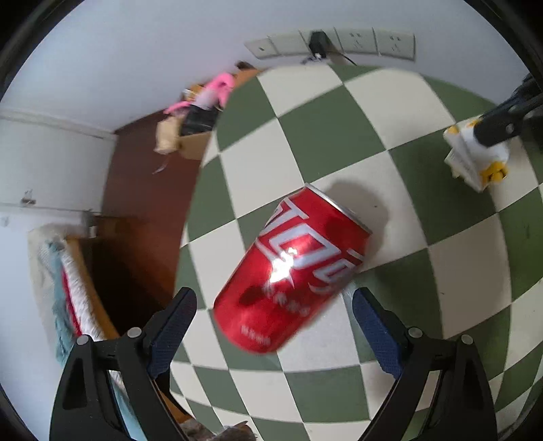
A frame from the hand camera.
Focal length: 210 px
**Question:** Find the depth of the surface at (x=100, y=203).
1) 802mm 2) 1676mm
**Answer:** 2) 1676mm

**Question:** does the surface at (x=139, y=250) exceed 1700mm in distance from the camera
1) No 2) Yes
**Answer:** 1) No

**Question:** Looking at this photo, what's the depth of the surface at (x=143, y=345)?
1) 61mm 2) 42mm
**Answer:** 1) 61mm

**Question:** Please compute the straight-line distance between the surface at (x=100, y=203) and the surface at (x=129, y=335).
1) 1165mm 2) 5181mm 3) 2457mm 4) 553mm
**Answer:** 3) 2457mm

